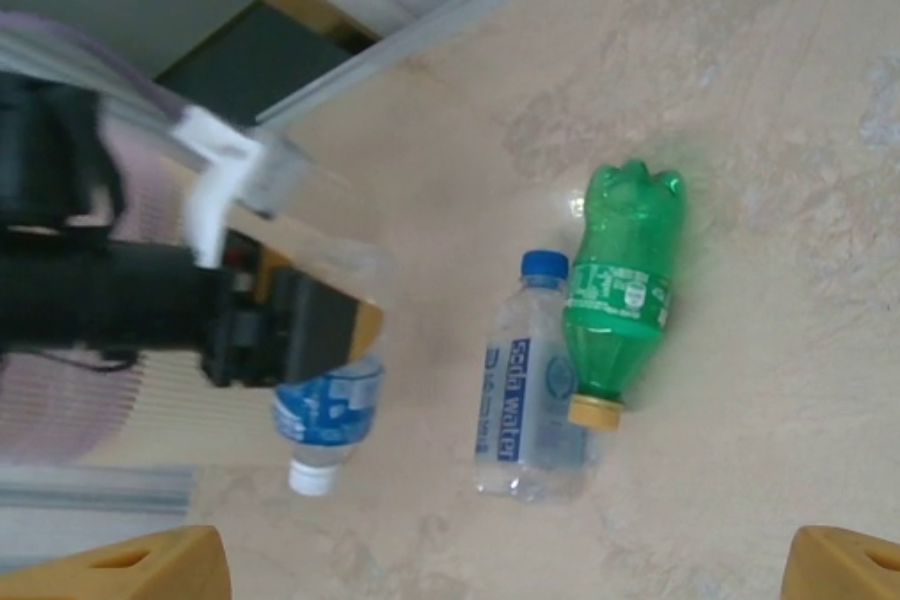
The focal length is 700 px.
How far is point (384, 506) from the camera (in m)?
0.56
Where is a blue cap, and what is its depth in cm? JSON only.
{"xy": [542, 261], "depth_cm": 46.2}
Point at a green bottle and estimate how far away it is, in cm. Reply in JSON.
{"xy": [616, 309], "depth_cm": 40.0}
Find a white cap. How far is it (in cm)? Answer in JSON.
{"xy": [309, 480], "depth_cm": 44.2}
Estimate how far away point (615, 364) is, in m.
0.41
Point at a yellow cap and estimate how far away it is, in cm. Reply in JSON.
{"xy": [593, 412], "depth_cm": 40.7}
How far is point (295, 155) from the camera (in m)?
0.37
